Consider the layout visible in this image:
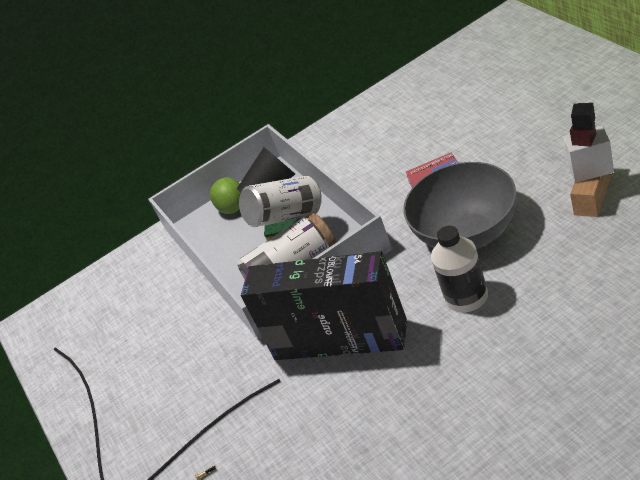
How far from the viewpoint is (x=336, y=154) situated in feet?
5.891

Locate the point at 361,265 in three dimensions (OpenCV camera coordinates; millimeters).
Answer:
(57, 35, 1346)

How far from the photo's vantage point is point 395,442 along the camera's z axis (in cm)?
130.1

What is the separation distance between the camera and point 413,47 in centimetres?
331.5

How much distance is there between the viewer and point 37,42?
167.17 inches

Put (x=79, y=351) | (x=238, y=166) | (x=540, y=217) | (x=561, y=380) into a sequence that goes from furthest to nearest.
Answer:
(x=238, y=166)
(x=79, y=351)
(x=540, y=217)
(x=561, y=380)

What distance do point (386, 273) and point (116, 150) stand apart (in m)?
2.236

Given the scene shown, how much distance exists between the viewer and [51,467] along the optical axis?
8.020 ft

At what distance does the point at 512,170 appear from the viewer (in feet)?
5.307

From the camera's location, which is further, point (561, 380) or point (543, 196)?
point (543, 196)

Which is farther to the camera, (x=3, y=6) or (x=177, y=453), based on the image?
(x=3, y=6)

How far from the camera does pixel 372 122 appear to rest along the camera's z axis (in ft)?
6.013

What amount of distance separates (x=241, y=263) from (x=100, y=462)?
0.365 m

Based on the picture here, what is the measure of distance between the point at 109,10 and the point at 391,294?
10.626 ft

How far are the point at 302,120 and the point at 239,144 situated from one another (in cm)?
144.2

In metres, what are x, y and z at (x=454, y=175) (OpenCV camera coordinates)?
(0.217, -0.104, 1.576)

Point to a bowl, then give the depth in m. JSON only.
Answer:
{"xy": [462, 202], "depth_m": 1.580}

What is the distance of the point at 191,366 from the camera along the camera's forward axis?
1.518 meters

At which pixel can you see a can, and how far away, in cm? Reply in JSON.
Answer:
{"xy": [279, 201], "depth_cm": 152.9}
